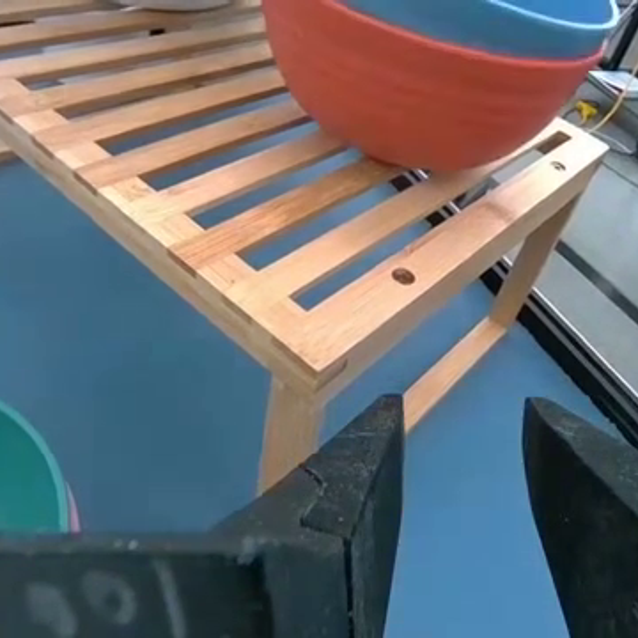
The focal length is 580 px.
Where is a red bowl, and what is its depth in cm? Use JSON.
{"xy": [422, 80], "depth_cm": 20.6}
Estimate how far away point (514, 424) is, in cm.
40.5
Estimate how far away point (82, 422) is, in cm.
32.3
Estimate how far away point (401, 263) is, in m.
0.223
